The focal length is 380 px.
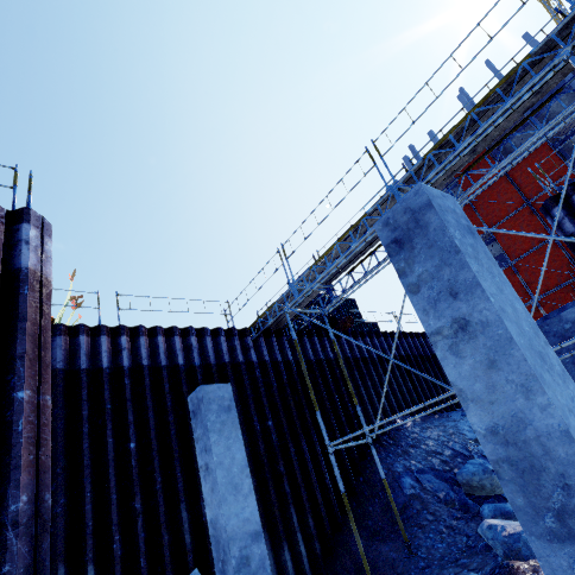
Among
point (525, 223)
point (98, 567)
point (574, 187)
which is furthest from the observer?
point (525, 223)

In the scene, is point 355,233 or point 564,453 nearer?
point 564,453

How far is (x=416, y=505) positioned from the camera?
416 inches

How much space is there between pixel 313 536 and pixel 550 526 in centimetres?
930

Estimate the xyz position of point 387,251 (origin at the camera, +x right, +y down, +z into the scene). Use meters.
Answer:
(0.97, -0.34, 3.71)

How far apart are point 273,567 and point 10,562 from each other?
7022mm

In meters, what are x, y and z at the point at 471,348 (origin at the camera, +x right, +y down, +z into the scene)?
(1.44, 0.49, 2.99)

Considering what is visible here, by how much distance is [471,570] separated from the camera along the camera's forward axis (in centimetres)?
732

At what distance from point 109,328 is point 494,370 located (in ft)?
32.4

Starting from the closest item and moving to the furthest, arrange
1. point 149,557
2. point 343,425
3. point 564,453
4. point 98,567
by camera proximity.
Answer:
point 564,453 < point 98,567 < point 149,557 < point 343,425

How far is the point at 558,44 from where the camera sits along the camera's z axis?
6.66 m

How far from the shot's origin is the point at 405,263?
11.6 ft

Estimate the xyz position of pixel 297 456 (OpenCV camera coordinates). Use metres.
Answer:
(0.31, 5.14, 11.36)

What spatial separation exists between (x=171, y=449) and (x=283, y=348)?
17.1 ft

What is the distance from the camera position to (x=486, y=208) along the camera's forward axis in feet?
126

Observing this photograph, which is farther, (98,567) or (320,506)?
(320,506)

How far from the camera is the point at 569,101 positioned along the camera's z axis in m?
37.0

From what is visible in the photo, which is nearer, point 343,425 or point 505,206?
point 343,425

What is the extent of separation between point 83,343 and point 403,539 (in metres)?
9.58

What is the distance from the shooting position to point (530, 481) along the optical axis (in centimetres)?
258

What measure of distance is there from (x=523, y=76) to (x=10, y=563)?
1039cm

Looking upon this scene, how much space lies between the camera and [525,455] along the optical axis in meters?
2.62

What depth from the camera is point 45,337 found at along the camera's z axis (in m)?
5.61
